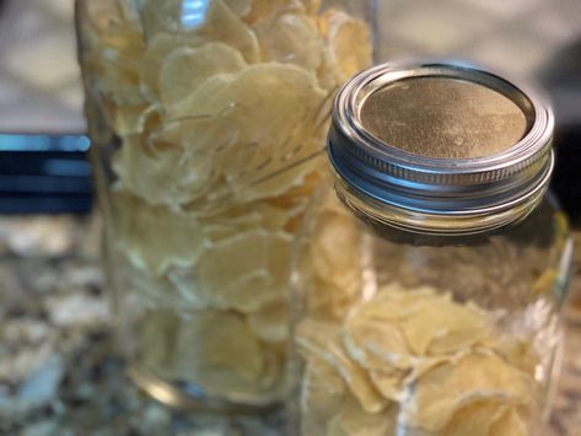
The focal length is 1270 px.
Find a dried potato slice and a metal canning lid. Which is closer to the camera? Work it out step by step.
Dried potato slice: pixel (261, 124), depth: about 55.7 cm
Metal canning lid: pixel (441, 146), depth: about 49.0 cm
Compare the depths: 49.0 < 55.7
Closer: metal canning lid
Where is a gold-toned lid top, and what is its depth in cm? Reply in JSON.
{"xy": [444, 118], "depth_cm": 50.5}
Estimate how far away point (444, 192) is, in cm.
47.7
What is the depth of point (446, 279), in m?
0.62
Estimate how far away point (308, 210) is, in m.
0.58
